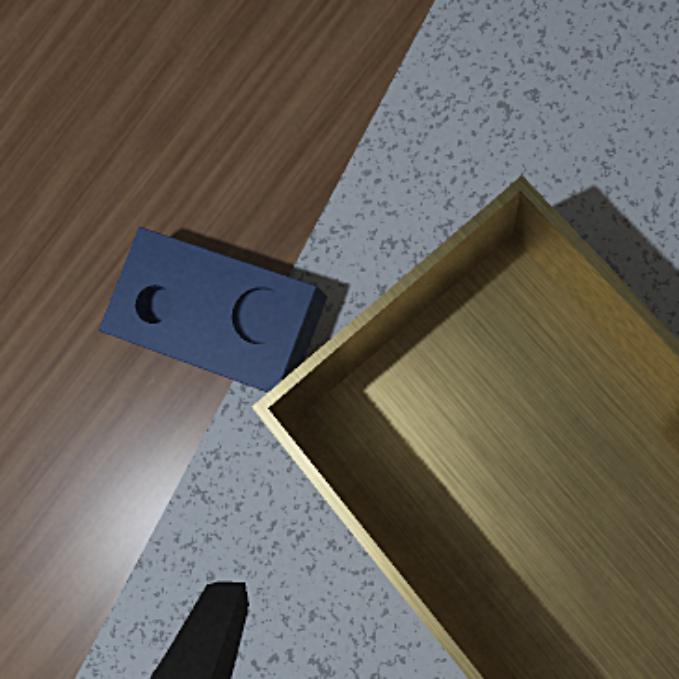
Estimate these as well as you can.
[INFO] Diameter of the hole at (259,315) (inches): 1.0
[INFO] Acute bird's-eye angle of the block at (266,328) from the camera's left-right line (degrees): 21
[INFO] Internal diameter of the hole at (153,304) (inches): 0.7
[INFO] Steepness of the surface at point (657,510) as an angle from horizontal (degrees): 0
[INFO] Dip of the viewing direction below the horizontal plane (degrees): 75
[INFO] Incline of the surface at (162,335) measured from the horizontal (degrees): 0
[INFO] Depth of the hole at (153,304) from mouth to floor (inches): 0.3
